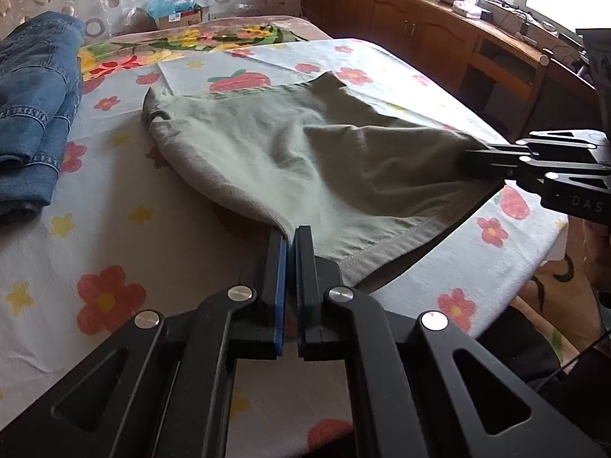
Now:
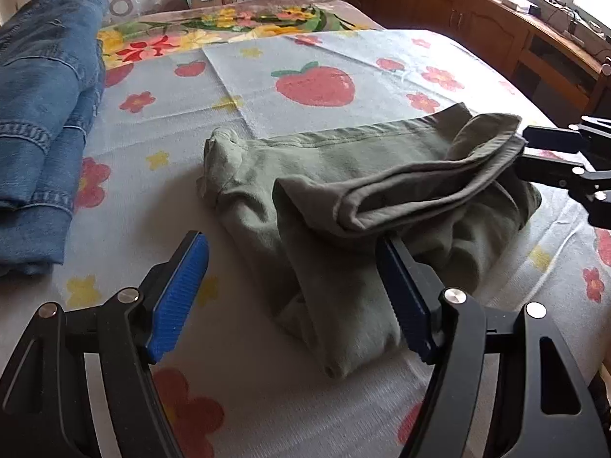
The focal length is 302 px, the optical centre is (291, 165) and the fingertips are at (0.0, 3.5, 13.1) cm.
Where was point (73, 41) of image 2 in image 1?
[61, 55]
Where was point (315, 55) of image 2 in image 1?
[245, 64]
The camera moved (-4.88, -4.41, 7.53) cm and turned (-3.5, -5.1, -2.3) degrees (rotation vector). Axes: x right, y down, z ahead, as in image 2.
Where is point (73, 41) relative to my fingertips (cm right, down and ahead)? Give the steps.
Match in image 1: (61, 55)
Lens distortion: too large to triangulate
Estimated depth ≈ 17.3 cm
Right of the camera ≈ -16.8 cm
Down from the camera ≈ -9.6 cm
From the fingertips = (right, down, depth) - fingertips = (-16.8, -9.6, 17.3) - (0.0, 3.5, 13.1) = (-16.8, -13.1, 4.2) cm
Would the fingertips close on that exact spot? no
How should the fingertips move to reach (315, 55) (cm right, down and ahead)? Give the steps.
Match in image 1: (245, 64)
Lens distortion: too large to triangulate
Estimated depth ≈ 32.2 cm
Right of the camera ≈ 2.7 cm
Down from the camera ≈ -12.3 cm
From the fingertips = (right, down, depth) - fingertips = (2.7, -12.3, 32.2) - (0.0, 3.5, 13.1) = (2.7, -15.8, 19.1) cm
Would the fingertips close on that exact spot? no
